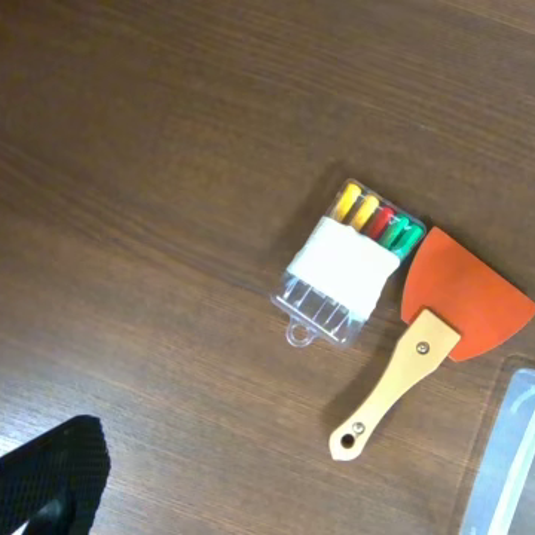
Q: Is the wooden handle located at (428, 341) positioned less than 30 inches from the arm's fingertips? Write 1 for yes and 0 for no.
A: 1
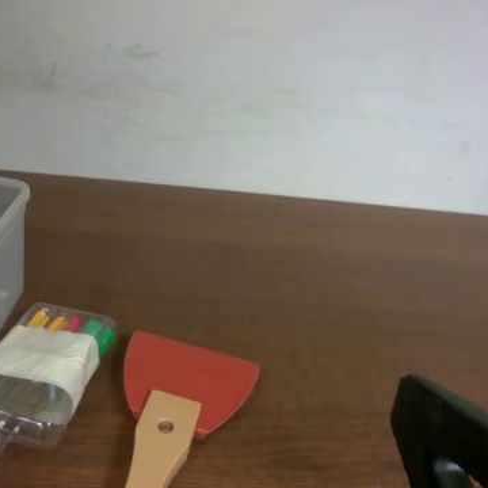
Q: Is the wooden handle positioned less than 6.1 inches from the arm's fingertips? Write 1 for yes and 0 for no.
A: 0
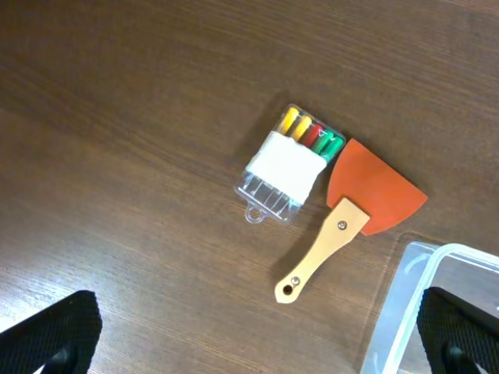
Q: Is the wooden handle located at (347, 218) positioned less than 20 inches from the arm's fingertips? Write 1 for yes and 0 for no.
A: 1
